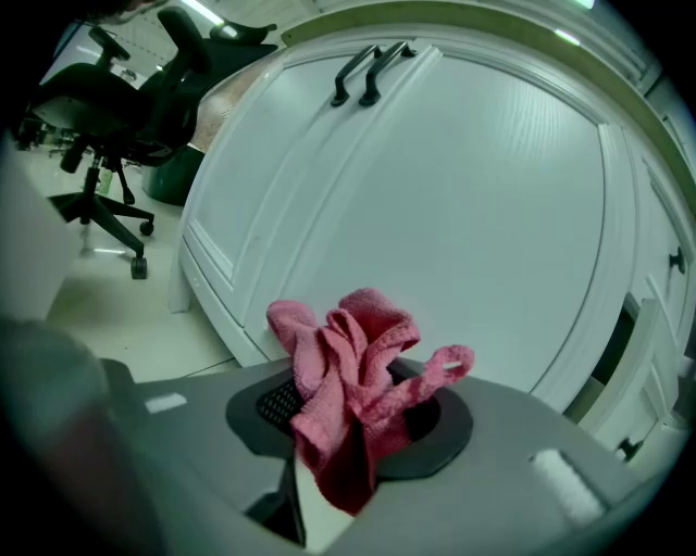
Prompt: Which has the larger distance to the camera, the door panel at [457, 217] or the spot at [287, 159]? Tell me briefly.
Response: Probably the spot at [287, 159].

Prompt: What's farther from the viewpoint: the spot at [369, 228] or the pink cloth at [350, 380]? Answer in a sentence.
Response: The spot at [369, 228], it's more distant.

Prompt: Looking at this photo, what's the depth of the spot at [442, 265]? Tell me briefly.
Response: About 9.3 cm.

Prompt: Is the camera more than 3.8 cm away from the spot at [440, 134]?
Response: Yes

Prompt: For this image, determine the depth of the spot at [467, 247]. Tell me briefly.
Response: Close to 8.7 cm.

